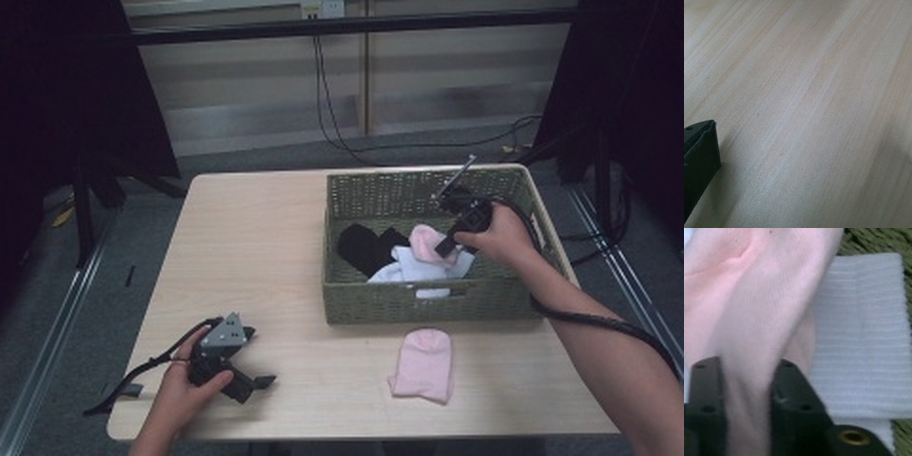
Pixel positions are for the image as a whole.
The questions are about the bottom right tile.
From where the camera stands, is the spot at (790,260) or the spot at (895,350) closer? The spot at (790,260).
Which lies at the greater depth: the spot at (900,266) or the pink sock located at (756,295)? The spot at (900,266).
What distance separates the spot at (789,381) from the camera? 9.3cm.
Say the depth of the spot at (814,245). 9.5cm.
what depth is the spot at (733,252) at 10.8cm.
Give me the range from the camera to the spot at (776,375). 9.7cm.
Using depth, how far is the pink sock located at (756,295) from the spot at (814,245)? 2.0cm.
